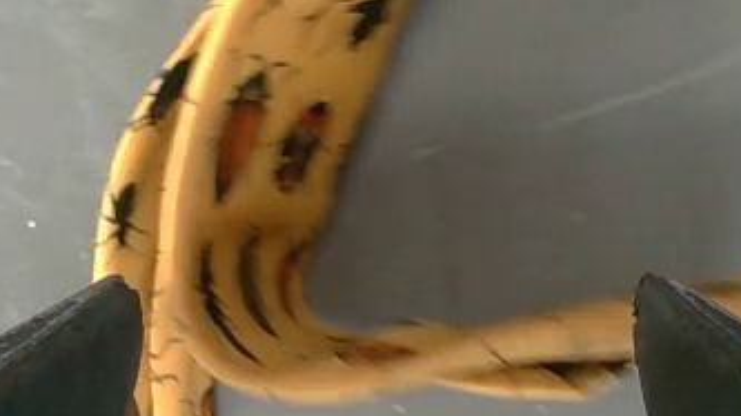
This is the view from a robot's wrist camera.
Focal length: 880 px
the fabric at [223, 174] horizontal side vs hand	Left.
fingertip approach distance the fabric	0.03 m.
